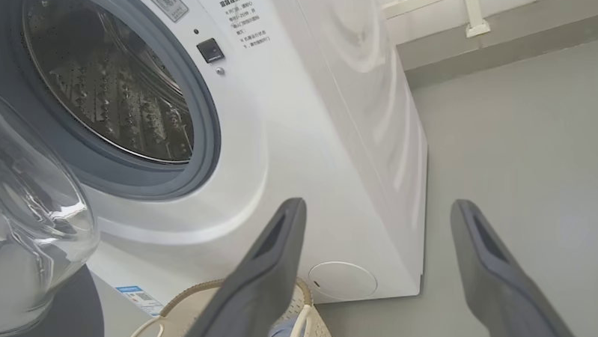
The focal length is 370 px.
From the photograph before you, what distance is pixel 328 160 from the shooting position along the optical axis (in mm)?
442

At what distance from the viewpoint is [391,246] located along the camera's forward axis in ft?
1.674

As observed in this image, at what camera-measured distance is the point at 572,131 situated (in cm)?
70.1

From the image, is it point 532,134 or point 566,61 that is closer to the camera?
point 532,134

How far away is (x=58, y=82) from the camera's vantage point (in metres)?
0.667

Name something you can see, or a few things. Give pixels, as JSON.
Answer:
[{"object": "drum", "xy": [105, 83]}]

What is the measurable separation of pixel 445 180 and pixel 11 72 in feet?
2.533

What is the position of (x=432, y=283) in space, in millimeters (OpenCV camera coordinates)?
(230, 201, 601)

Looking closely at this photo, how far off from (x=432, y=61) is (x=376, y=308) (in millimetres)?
849

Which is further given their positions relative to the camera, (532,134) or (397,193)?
(532,134)

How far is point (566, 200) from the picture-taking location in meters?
0.582

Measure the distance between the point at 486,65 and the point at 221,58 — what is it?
3.118 ft

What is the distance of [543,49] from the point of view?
98.3 centimetres

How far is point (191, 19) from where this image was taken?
40.6 centimetres

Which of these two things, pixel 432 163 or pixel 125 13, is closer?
pixel 125 13

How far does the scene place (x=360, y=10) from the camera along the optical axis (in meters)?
0.587

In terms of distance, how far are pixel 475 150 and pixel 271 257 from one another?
842 millimetres

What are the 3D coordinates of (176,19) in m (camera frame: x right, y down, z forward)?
(-0.125, -0.154, 0.412)
